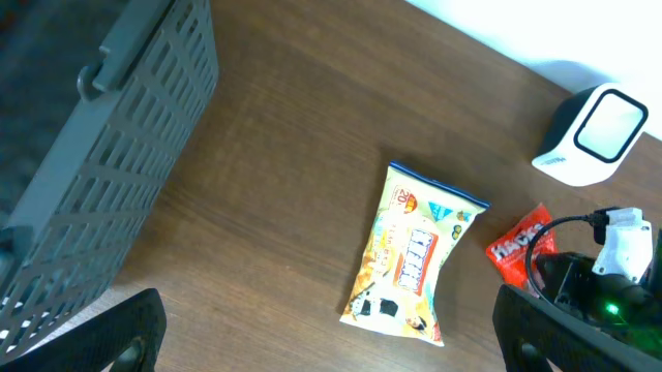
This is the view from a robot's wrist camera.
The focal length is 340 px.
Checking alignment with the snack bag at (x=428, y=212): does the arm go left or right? right
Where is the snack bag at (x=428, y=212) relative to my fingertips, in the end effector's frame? right: 0.124 m, down: 0.148 m, forward: 0.304 m
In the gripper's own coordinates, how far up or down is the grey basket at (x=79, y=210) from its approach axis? down: 0.046 m
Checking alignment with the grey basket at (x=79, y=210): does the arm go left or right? left
